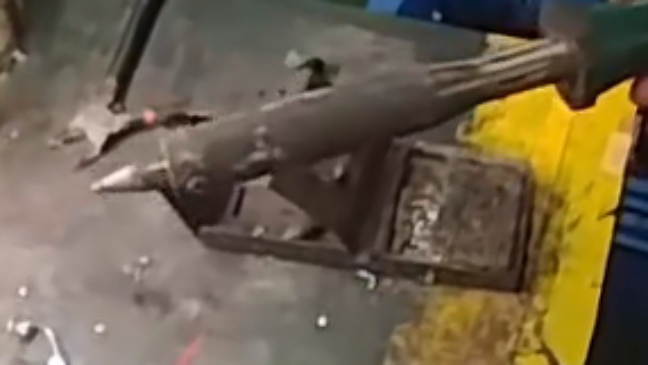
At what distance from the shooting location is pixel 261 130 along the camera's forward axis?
376 millimetres

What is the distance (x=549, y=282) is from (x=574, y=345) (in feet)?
0.110

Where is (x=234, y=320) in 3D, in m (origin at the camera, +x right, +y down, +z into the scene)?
(-0.044, 0.067, 0.644)

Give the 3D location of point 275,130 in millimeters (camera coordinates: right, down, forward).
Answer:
(-14, -15, 378)

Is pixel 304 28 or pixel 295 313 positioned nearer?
pixel 295 313

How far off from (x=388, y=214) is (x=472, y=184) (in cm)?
5.0

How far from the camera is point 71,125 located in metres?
0.717

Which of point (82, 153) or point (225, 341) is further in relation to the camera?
point (82, 153)

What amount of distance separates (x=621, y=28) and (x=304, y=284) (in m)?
0.303

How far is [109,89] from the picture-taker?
72.1 cm

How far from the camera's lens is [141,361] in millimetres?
641

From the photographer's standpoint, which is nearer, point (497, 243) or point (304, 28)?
point (497, 243)

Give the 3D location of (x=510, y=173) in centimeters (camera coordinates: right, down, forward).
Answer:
(9.6, -0.5, 67.3)

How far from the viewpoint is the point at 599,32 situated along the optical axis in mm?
387

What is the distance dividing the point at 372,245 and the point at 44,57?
0.784ft

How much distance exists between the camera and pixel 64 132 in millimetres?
715

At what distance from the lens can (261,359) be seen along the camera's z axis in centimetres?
63.3

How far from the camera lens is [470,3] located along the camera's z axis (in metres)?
1.462

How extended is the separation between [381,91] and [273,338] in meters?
0.279

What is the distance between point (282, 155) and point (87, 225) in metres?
0.326

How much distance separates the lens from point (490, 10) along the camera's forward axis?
4.920 ft
